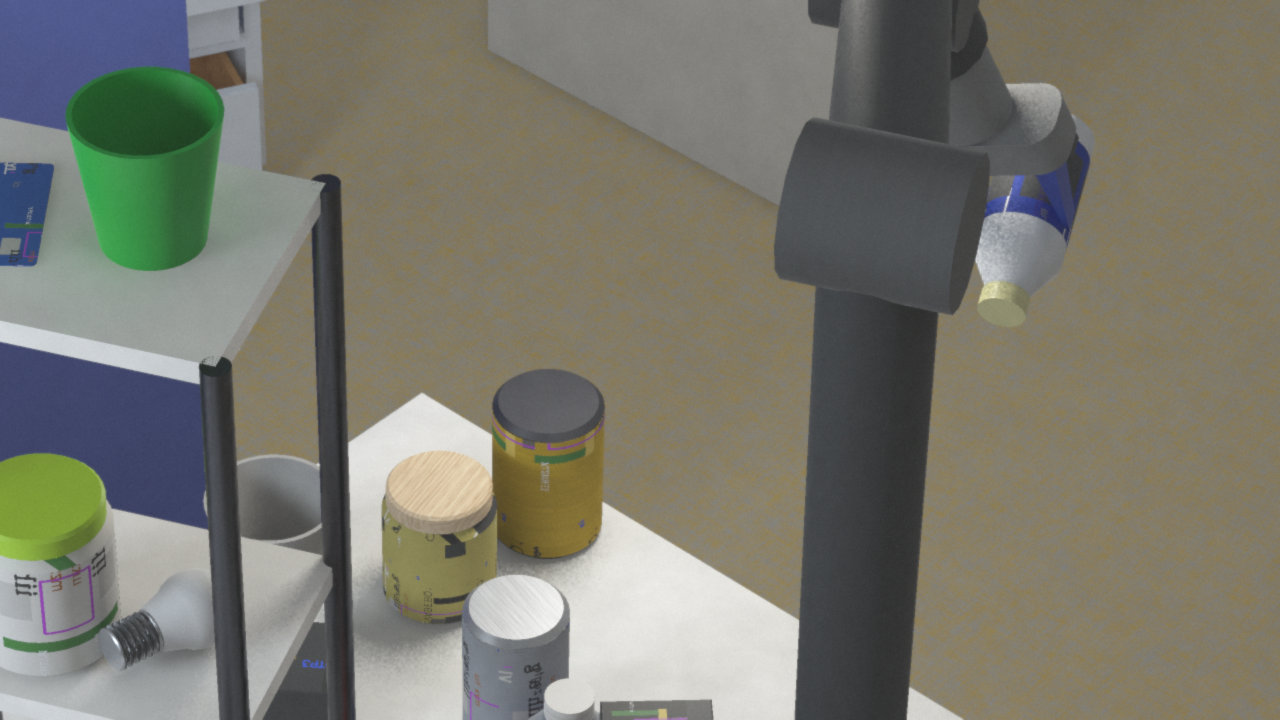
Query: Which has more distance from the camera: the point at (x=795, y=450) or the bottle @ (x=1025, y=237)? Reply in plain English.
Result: The point at (x=795, y=450) is deeper.
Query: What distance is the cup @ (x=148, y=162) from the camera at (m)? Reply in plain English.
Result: It's roughly 1.93 m from the lens.
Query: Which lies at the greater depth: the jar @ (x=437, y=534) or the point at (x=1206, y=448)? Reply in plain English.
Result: It's the point at (x=1206, y=448).
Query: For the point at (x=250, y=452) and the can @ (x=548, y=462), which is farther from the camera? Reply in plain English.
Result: The point at (x=250, y=452) is farther.
